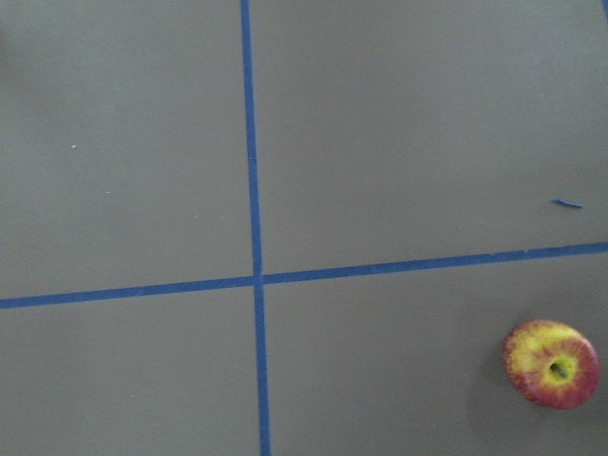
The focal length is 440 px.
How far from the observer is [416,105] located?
47.5 cm

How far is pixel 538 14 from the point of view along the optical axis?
48.5cm

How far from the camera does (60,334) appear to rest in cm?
46.3

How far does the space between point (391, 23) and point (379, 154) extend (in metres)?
0.16

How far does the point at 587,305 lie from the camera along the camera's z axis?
42.0cm

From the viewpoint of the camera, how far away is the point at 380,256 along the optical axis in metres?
0.45

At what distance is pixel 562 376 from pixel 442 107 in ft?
0.93

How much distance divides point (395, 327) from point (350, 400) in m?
0.08

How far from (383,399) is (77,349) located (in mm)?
316

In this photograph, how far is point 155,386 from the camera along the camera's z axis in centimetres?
44.4

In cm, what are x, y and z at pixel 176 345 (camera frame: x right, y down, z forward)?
(-13.0, 11.8, 45.0)

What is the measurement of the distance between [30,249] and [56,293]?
0.06m

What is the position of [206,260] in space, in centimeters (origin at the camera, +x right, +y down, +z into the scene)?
(-10.2, 3.3, 46.4)

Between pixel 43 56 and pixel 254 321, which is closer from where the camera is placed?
pixel 254 321

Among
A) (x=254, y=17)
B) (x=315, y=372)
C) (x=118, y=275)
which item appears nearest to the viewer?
(x=315, y=372)

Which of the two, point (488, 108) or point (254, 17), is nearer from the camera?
point (488, 108)

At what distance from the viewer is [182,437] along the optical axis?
0.43m

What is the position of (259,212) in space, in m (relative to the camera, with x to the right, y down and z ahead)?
(-0.047, -0.019, 0.468)

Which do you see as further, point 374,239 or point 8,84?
point 8,84

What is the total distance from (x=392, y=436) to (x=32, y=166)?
482mm

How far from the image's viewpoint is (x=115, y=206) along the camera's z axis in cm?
48.6

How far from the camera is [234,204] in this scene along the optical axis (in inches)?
18.61

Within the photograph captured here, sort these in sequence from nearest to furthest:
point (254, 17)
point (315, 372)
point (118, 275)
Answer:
point (315, 372) → point (118, 275) → point (254, 17)
